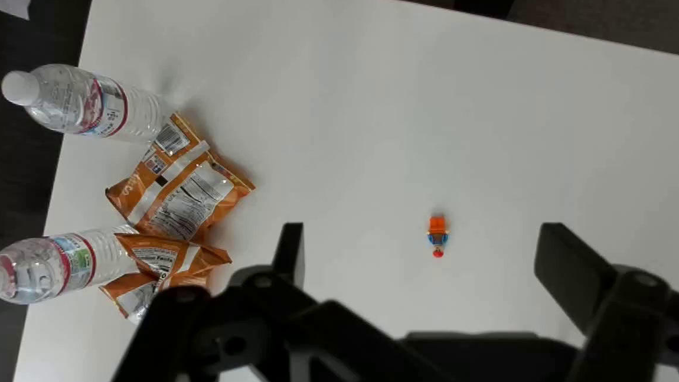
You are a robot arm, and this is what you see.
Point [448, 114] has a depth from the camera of 0.479 m.
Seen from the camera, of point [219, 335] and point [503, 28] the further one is point [503, 28].
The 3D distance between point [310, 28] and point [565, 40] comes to 0.277 m.
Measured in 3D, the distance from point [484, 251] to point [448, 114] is 0.158 m.
